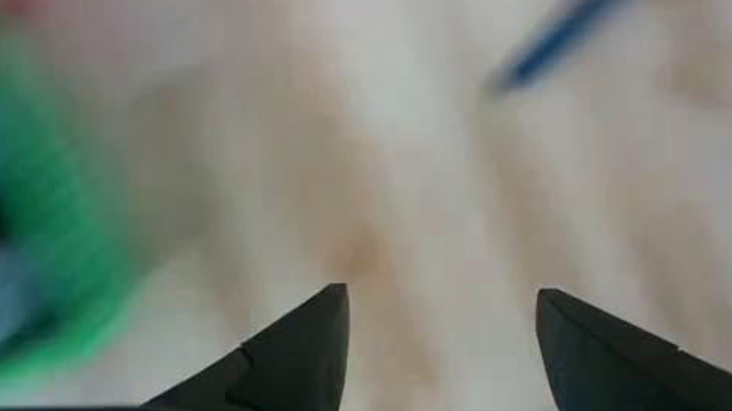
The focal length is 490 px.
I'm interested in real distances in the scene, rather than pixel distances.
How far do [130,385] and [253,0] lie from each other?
0.576ft

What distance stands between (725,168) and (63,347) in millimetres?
276

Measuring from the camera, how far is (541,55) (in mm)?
208

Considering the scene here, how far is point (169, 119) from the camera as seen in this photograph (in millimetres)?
212

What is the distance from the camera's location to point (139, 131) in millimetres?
212

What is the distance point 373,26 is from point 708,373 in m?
0.18

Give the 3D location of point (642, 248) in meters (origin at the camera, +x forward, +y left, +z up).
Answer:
(0.217, -0.128, -0.020)

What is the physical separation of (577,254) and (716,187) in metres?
0.07

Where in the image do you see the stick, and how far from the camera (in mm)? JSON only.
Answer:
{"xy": [580, 19], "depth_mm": 206}

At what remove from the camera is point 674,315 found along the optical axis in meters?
0.22

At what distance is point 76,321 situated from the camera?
6.58 inches

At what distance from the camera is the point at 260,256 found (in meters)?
0.22

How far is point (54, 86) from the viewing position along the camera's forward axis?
210 millimetres

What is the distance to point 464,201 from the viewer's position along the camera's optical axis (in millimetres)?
215

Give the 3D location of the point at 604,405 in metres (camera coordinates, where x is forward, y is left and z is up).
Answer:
(0.075, -0.038, -0.032)
